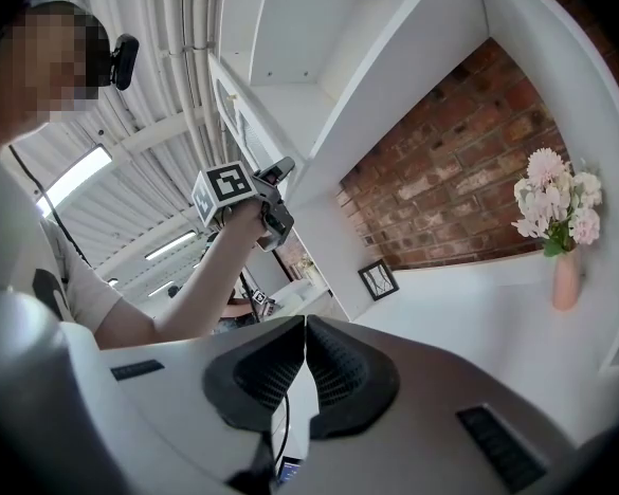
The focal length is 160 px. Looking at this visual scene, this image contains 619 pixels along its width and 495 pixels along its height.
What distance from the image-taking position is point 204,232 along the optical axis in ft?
10.692

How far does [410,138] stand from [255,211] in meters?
0.463

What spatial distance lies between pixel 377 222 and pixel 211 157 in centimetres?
199.5

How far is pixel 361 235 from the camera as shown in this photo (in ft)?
2.506

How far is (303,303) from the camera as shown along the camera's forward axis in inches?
46.86

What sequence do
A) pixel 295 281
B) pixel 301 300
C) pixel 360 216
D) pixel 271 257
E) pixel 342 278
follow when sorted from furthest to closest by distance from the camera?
pixel 271 257
pixel 295 281
pixel 301 300
pixel 360 216
pixel 342 278

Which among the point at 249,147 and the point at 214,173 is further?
the point at 249,147

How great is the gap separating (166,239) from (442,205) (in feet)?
13.913

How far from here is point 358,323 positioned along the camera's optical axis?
0.573m

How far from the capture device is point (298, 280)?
2.108 m

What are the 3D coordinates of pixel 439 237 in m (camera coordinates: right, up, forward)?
(0.429, 0.029, 0.443)

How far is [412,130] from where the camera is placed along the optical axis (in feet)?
1.104

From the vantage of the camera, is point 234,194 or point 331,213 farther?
point 331,213

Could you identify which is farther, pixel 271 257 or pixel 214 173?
pixel 271 257

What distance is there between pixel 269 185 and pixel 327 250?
0.411 m

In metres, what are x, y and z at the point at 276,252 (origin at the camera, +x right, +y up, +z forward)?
(-0.538, -0.079, 2.588)

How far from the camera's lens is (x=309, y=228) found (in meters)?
0.599

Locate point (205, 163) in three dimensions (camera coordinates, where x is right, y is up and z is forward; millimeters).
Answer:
(-1210, 972, 1530)

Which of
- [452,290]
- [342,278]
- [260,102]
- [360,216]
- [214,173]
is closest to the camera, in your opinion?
[214,173]

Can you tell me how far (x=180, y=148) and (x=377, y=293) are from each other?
2483 mm

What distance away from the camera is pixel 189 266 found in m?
3.419

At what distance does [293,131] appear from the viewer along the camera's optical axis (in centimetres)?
31.9

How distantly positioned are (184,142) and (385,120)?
225.2 cm
